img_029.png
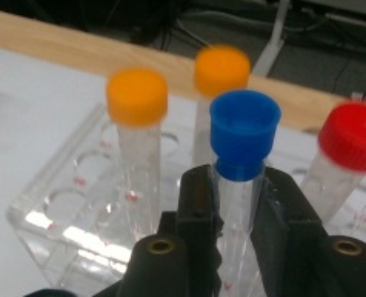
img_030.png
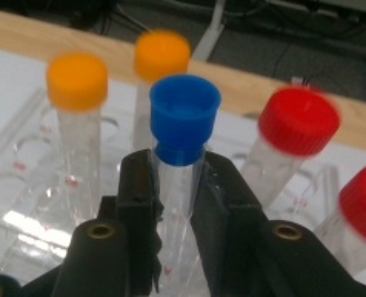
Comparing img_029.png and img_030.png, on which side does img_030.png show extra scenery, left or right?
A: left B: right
B
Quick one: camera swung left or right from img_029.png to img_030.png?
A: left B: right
B
